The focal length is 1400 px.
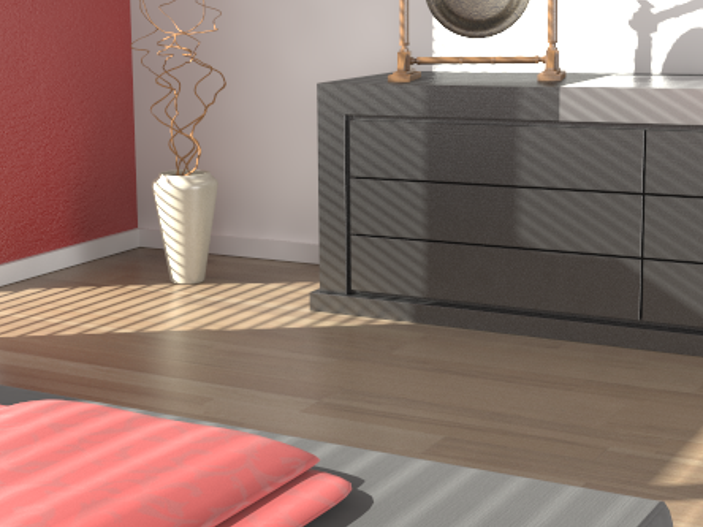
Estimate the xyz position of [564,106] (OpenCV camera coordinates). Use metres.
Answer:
(0.50, -0.37, 3.37)

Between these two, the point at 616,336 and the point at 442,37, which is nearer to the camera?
the point at 616,336

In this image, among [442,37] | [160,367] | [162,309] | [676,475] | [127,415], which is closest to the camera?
[127,415]

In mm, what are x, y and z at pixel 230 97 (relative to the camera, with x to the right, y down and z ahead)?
(-385, -530, 4448)

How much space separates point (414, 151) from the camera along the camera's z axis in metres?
3.57

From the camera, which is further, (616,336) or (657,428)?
(616,336)

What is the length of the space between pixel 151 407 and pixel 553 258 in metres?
1.09

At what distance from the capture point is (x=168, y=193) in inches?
158

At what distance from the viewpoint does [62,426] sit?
5.30 ft

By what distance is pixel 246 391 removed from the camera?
303 centimetres

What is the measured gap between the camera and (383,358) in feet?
10.8

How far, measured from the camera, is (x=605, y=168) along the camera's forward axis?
3.35m

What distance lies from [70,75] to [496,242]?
5.13ft

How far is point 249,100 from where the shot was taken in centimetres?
442

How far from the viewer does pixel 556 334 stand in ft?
11.4

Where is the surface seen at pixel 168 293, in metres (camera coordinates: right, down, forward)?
(-0.52, 0.09, 3.99)

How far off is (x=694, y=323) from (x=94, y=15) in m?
2.13

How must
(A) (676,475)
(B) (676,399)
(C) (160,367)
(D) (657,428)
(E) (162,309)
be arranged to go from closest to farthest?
(A) (676,475) → (D) (657,428) → (B) (676,399) → (C) (160,367) → (E) (162,309)

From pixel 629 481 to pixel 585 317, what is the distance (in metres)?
1.00

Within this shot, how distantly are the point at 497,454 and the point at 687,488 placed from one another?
0.34 m

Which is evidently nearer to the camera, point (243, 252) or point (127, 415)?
point (127, 415)

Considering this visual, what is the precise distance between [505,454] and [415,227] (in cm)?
107

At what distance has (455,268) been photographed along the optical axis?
358cm
